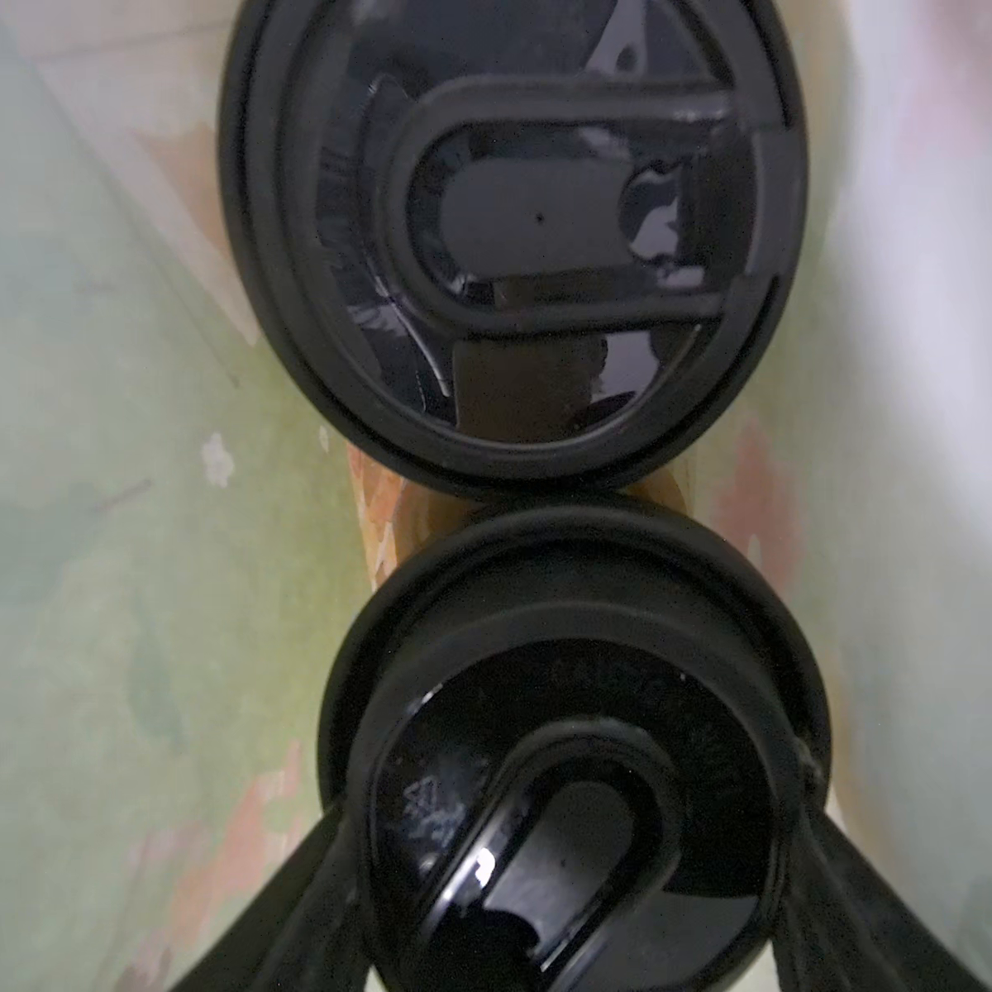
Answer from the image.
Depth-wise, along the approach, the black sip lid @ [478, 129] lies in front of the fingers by 2.1 centimeters.
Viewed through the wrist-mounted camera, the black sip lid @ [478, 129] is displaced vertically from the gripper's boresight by 9.4 centimeters up.
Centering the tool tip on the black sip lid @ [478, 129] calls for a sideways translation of 1.0 centimeters left.
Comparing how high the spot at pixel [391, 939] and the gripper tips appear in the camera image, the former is lower.
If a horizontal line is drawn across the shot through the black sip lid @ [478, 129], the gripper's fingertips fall below it.
